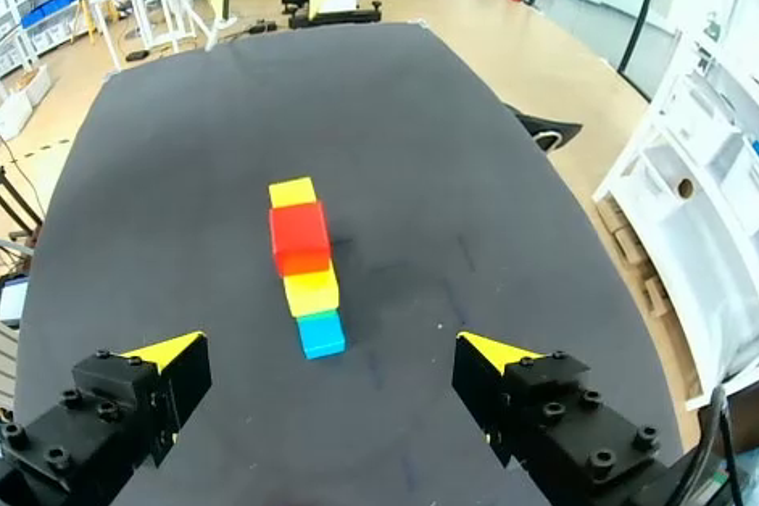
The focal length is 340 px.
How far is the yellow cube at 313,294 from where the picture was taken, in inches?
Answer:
7.8 inches.
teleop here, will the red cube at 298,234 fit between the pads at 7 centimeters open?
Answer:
Yes.
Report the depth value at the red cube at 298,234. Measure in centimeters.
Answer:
18.0 centimeters.
